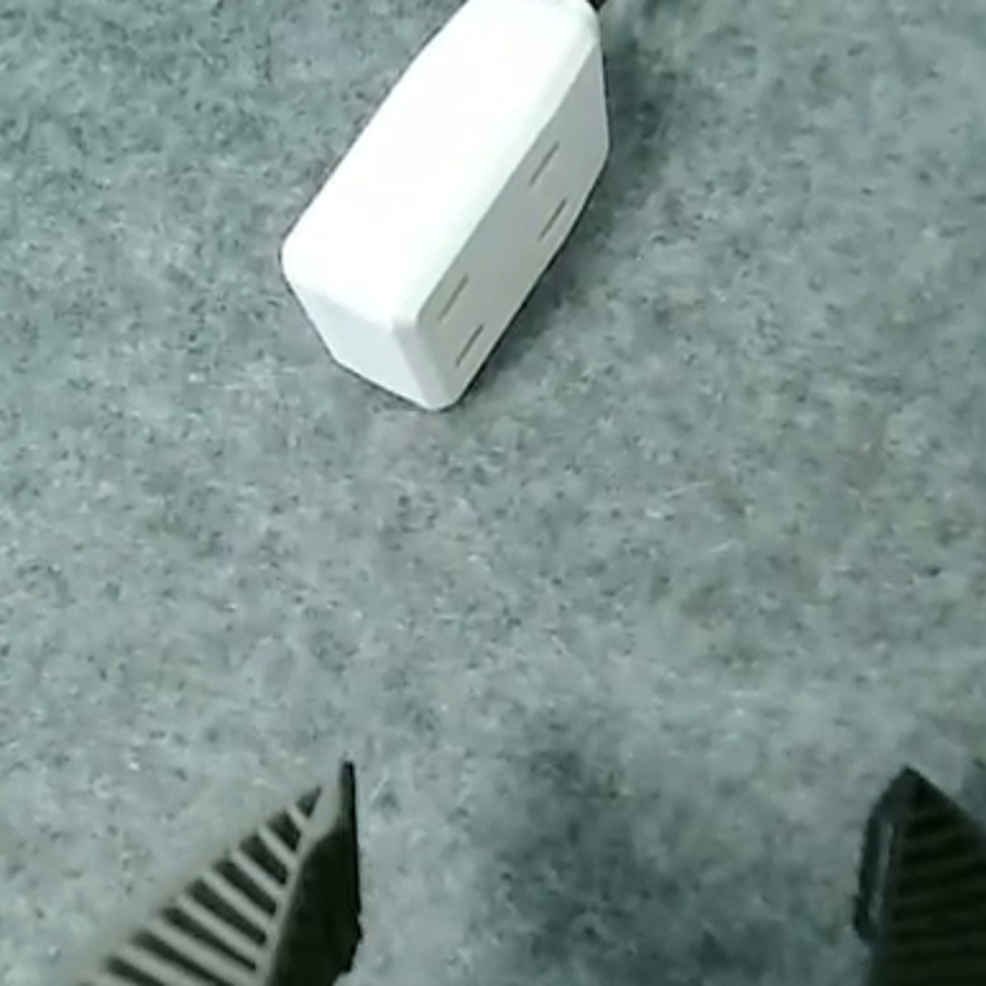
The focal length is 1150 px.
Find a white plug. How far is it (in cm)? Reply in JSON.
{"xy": [425, 238], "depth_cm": 14.2}
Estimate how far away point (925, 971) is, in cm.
9.3
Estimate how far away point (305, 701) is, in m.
0.16
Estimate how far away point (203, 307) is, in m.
0.18
